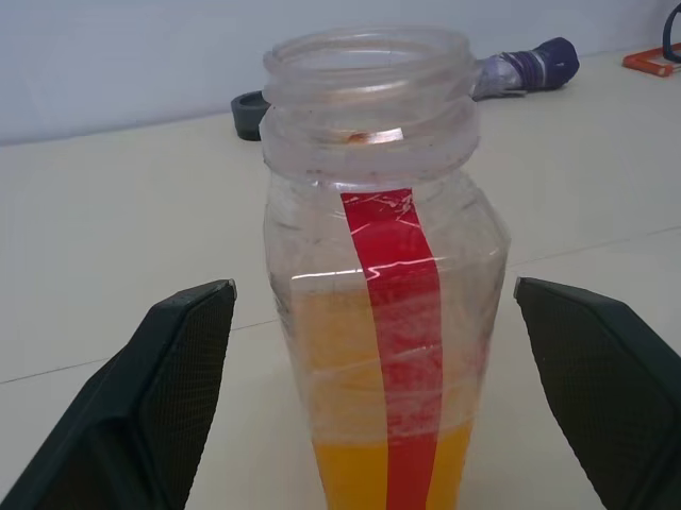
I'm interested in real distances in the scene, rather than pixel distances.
How far does point [557, 402] sit from point [46, 373]?
0.254 meters
Between point [618, 316] and point [641, 335], what's the distance?
0.005 meters
Depth estimate for point [618, 316], please.
0.072 meters
camera to point [641, 335] distance pls
0.068 meters
Compare the depth of point [182, 493] and point [70, 359]. Which is farther?
Point [70, 359]
Let me check the distance from point [182, 493] to point [70, 359].
0.211 meters
